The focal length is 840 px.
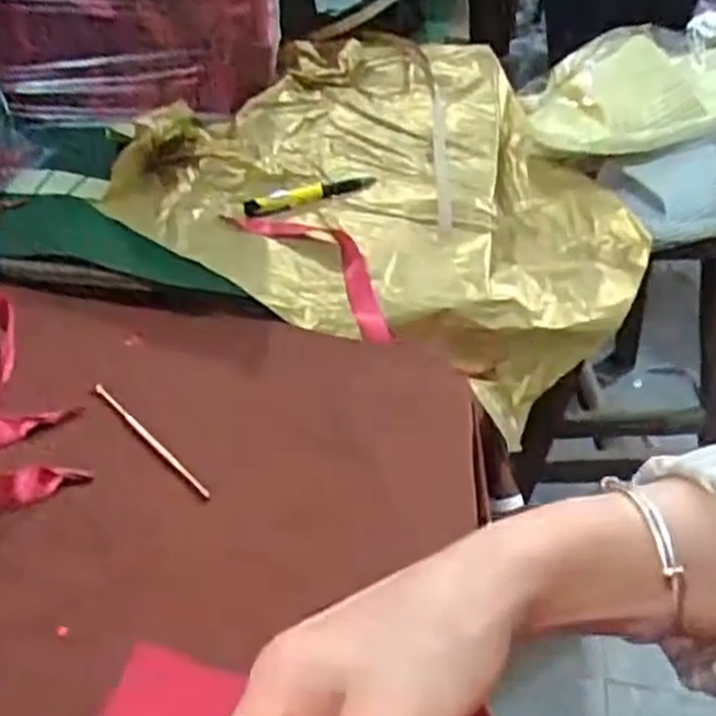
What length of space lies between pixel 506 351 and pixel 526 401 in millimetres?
57

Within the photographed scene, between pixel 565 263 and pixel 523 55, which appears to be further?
pixel 523 55

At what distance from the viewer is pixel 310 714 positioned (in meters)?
0.253

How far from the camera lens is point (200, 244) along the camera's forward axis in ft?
2.139

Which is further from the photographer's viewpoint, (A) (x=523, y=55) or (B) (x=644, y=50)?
(A) (x=523, y=55)

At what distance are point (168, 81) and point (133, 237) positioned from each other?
21.1 cm

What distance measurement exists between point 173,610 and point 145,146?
0.402m

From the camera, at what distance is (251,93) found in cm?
81.9

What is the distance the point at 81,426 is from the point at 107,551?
0.091 m

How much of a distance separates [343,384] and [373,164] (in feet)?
0.922

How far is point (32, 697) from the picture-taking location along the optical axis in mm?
386

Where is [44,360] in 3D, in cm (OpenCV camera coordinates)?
(-20.7, 0.2, 54.8)

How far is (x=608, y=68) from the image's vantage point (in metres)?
0.837

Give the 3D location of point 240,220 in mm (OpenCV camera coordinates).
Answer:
(-95, -111, 675)

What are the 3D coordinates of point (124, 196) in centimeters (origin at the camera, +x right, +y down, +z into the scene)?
(-19.2, -13.2, 68.1)

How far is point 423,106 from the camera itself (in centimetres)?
85.0

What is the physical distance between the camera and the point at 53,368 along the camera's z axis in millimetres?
544

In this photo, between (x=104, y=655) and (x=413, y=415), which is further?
(x=413, y=415)

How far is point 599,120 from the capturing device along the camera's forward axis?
2.651ft

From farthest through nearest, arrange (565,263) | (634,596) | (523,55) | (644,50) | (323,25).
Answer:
(523,55) → (323,25) → (644,50) → (565,263) → (634,596)

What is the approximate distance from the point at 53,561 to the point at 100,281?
26.0 cm

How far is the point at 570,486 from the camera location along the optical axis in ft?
3.447

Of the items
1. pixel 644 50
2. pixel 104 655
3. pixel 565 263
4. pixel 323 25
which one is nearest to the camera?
pixel 104 655
